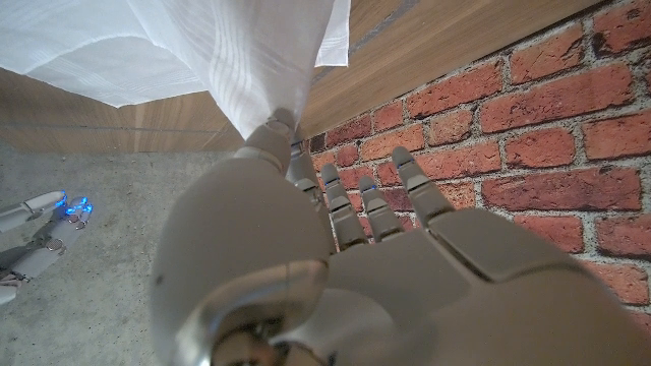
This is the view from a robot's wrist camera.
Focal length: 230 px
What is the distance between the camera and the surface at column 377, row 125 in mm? 621 mm
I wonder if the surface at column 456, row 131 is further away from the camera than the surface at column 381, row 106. no
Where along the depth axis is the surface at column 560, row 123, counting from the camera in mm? 368 mm
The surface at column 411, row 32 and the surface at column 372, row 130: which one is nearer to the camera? the surface at column 411, row 32
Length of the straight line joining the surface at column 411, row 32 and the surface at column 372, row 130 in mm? 314 mm
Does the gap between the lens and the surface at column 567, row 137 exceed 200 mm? yes
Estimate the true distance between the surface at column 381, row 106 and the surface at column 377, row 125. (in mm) 47 mm
